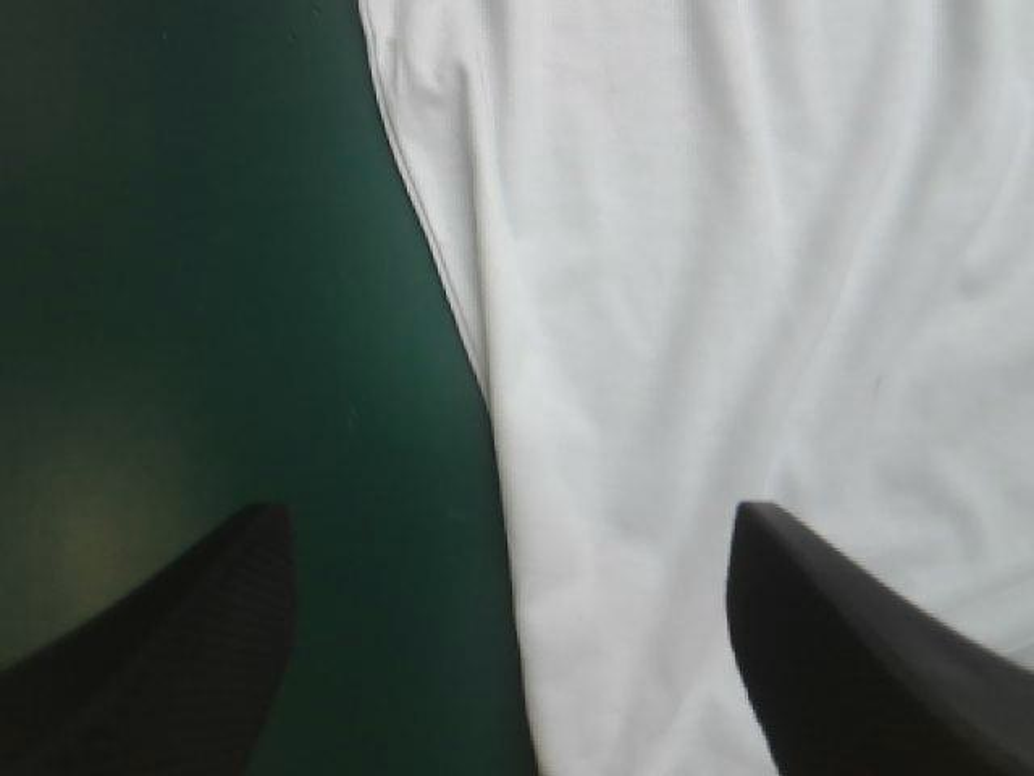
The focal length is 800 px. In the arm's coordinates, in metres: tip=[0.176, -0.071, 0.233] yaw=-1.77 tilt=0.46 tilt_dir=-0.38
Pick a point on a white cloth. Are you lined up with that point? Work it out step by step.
White cloth: at (731, 230)
Going straight down, the gripper lands at: (475, 482)
Offset right in the image ≈ 0.095 m
Offset up in the image ≈ 0.089 m
Image right, in the arm's axes = (cos(yaw), sin(yaw)) = (cos(-1.77), sin(-1.77)) = (-0.198, -0.980)
Image up, in the arm's axes = (-sin(yaw), cos(yaw)) = (0.980, -0.198)
Move = offset right × image right + offset up × image up = 0.095 × (-0.198, -0.980) + 0.089 × (0.980, -0.198) = (0.068, -0.111) m
Target = tip + move = (0.176, -0.071) + (0.068, -0.111) = (0.244, -0.182) m
Length of the move = √(0.068² + (-0.111)²) = 0.130 m
Lined up (within 0.02 m)? 0.130 ≥ 0.02, so no
